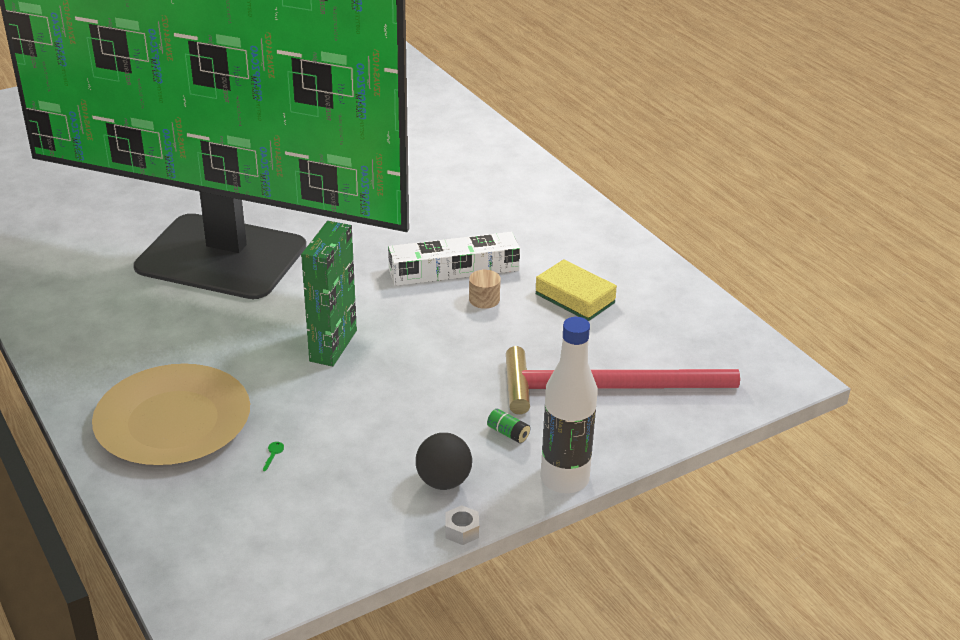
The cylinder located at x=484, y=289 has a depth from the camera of 1.87 meters.
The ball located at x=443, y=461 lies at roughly 1.54 meters from the camera.
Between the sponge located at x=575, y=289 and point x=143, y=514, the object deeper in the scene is the sponge located at x=575, y=289.
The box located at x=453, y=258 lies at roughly 1.92 meters from the camera.
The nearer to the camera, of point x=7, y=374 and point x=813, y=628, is point x=813, y=628.
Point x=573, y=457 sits 1.55 meters from the camera.
